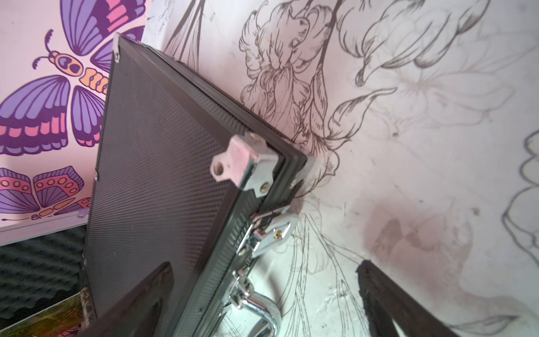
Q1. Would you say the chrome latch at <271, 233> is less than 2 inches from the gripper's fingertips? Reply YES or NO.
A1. YES

